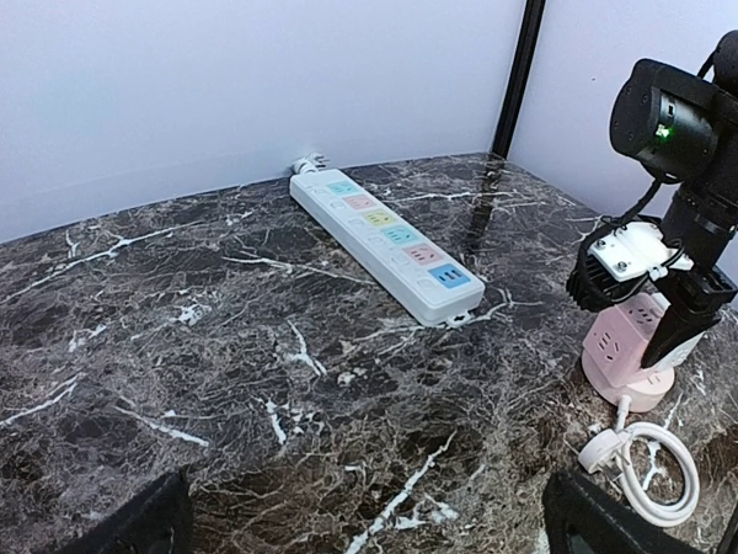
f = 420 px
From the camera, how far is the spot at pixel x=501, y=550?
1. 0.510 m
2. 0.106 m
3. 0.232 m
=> 3.
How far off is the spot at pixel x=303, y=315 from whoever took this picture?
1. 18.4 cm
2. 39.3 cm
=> 2.
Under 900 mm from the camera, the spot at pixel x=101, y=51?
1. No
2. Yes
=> 2.
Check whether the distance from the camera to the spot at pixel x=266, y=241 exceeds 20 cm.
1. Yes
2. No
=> 1.
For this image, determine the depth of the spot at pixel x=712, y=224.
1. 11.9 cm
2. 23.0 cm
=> 2.
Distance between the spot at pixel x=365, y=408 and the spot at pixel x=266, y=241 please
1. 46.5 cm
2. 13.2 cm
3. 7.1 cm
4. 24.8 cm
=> 4.
